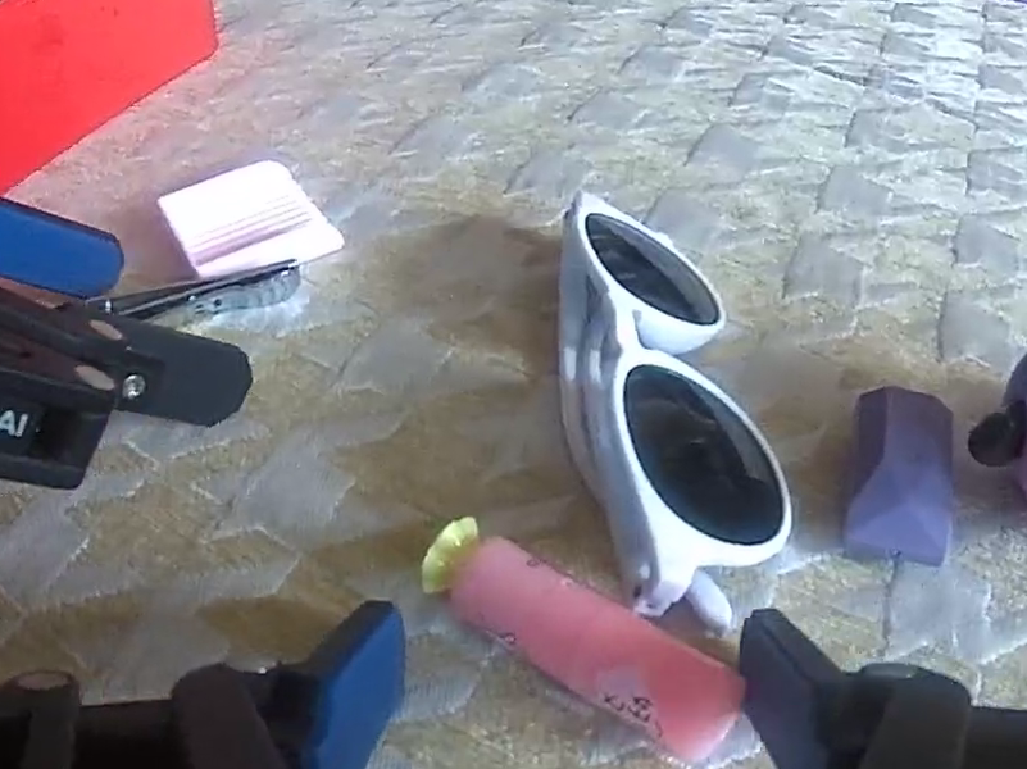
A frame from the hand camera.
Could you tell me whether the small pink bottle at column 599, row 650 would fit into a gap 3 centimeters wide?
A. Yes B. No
A

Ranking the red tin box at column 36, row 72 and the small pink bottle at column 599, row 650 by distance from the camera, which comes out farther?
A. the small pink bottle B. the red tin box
B

